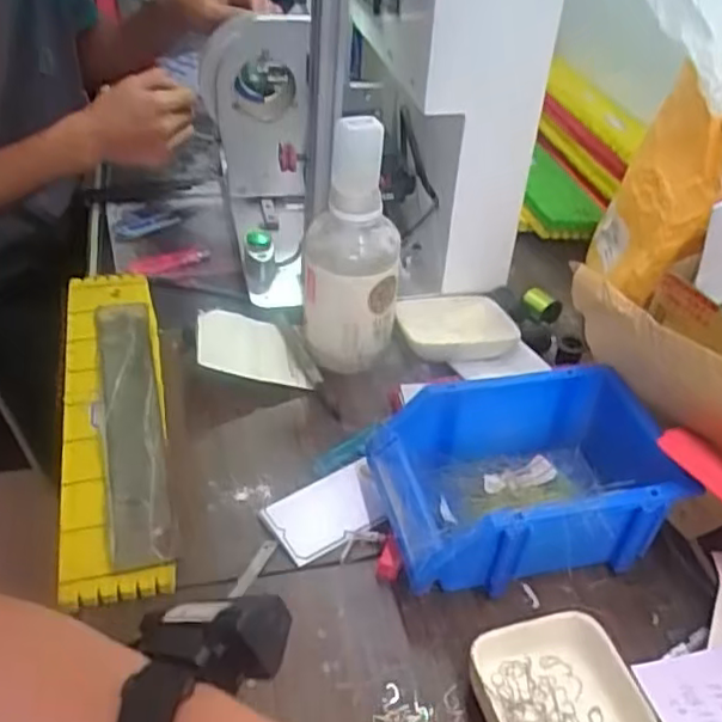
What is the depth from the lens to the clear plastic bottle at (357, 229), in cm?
59.7
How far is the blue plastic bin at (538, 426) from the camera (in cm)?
51.2
